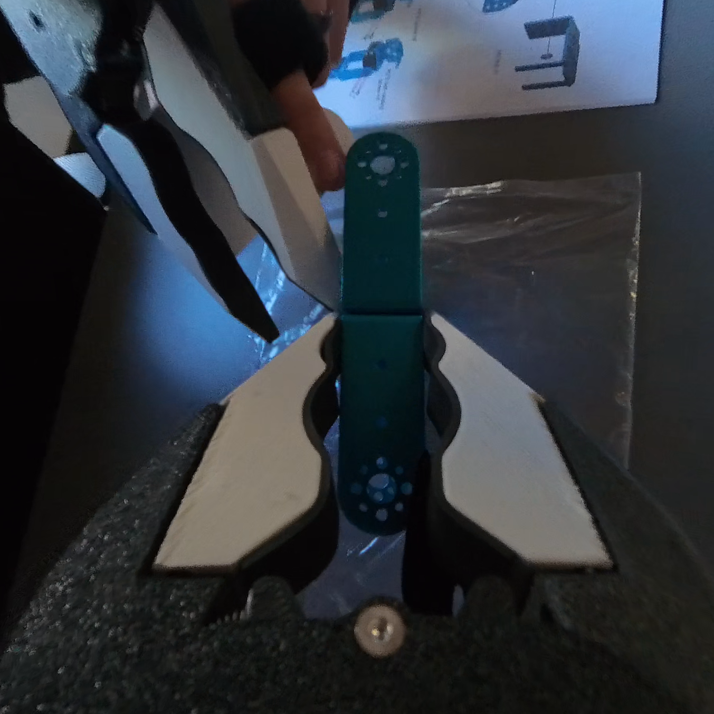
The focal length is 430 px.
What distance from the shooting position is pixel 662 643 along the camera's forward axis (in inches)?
2.00

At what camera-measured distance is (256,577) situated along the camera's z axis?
6.4 centimetres

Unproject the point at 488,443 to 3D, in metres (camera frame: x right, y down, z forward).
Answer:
(0.026, 0.017, 0.082)

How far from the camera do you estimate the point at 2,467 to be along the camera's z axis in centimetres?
25.2

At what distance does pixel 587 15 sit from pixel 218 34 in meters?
0.188

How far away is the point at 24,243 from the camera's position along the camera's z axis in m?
0.264

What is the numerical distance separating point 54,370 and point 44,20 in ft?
0.629

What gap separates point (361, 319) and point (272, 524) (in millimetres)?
74

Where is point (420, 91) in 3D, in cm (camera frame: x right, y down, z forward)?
(3.5, -14.2, 22.4)

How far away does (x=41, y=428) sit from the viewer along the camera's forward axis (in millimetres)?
266

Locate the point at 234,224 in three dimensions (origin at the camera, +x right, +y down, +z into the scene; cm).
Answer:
(-5.4, -5.9, 19.4)

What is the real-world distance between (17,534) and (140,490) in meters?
0.255

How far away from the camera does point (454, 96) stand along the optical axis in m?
0.216

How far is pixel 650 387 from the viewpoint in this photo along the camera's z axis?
154 mm

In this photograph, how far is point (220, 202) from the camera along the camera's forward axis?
188 millimetres

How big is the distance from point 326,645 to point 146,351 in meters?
0.235

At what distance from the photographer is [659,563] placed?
60mm

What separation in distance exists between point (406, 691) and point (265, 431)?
0.173ft
